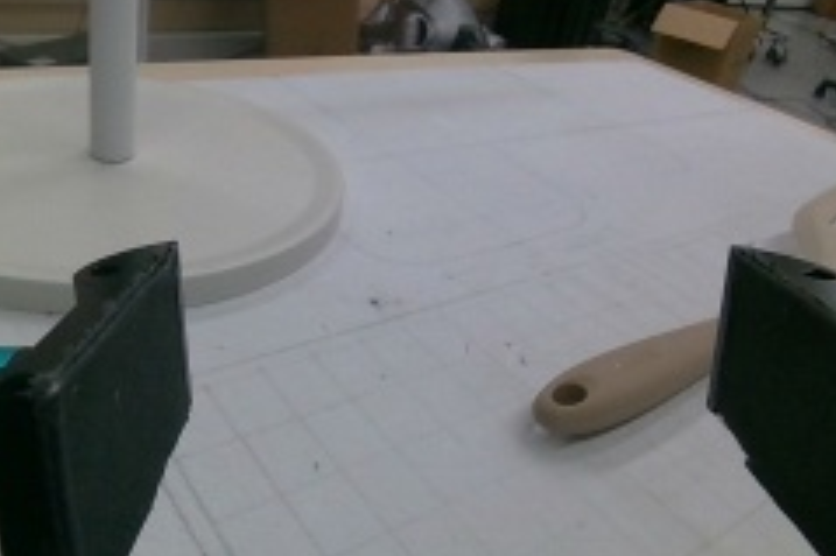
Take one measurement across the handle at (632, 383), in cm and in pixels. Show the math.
Actual size ≈ 2.3 cm
Edge pixels: (616, 347), (644, 411)
Apparent size = √((644 − 616)² + (411 − 347)²) = 70 px
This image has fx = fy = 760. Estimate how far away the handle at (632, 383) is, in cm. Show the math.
Distance = focal length × actual size ÷ apparent size = 760 × 2.3 ÷ 70 = 25.0 cm
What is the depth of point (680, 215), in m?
0.421
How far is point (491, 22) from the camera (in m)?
3.461
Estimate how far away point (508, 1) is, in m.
3.353
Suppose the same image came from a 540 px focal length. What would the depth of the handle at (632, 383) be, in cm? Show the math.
Distance = focal length × actual size ÷ apparent size = 540 × 2.3 ÷ 70 = 17.7 cm
